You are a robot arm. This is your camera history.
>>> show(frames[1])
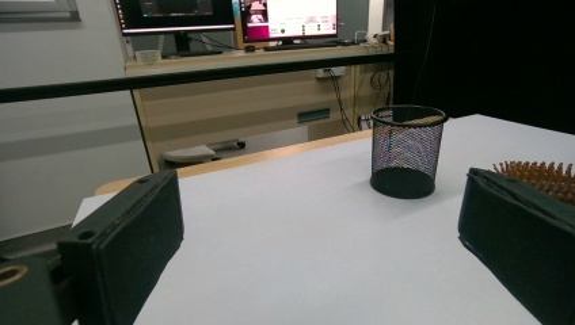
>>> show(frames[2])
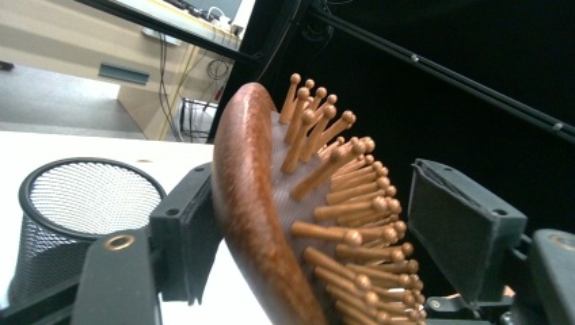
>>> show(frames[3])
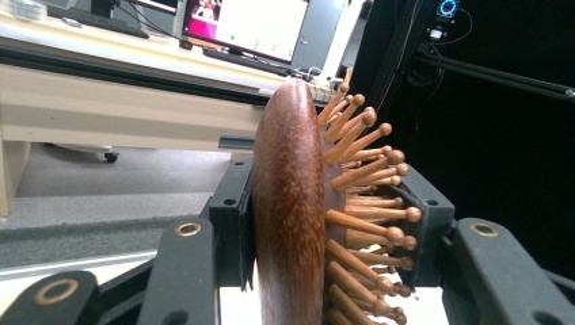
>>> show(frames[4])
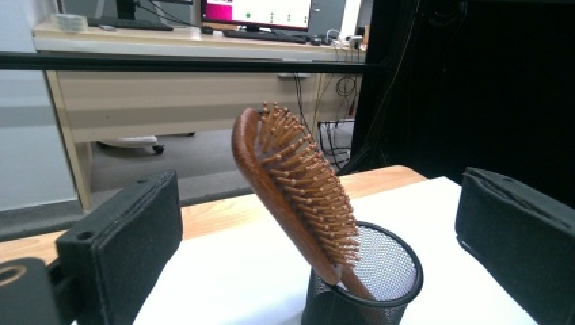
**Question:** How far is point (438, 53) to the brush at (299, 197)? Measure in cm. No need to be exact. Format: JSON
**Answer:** {"result_cm": 146}

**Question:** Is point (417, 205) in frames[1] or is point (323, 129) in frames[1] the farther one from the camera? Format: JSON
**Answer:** {"result": "point (323, 129) in frames[1]"}

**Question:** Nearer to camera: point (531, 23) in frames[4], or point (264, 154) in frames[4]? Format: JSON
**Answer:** {"result": "point (264, 154) in frames[4]"}

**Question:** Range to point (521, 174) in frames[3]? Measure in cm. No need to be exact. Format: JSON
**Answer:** {"result_cm": 104}

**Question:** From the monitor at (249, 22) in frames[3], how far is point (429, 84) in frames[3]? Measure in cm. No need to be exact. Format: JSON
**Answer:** {"result_cm": 93}

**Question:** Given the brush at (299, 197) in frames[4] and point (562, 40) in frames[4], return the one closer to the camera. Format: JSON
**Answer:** {"result": "brush at (299, 197) in frames[4]"}

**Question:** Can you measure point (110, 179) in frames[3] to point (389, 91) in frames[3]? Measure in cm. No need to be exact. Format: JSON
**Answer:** {"result_cm": 143}

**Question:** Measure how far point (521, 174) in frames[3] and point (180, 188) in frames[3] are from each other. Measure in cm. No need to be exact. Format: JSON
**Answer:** {"result_cm": 153}

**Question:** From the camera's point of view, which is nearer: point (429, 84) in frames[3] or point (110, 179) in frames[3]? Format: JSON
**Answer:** {"result": "point (429, 84) in frames[3]"}

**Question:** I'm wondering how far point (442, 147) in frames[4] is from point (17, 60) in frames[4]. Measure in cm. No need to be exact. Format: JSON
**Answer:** {"result_cm": 163}

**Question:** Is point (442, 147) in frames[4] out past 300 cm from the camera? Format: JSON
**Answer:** {"result": false}

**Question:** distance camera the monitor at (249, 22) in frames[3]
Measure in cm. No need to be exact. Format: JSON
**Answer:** {"result_cm": 151}

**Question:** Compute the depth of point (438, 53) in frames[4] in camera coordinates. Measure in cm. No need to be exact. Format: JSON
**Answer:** {"result_cm": 134}

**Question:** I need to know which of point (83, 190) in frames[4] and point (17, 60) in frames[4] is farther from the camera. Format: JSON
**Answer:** {"result": "point (83, 190) in frames[4]"}

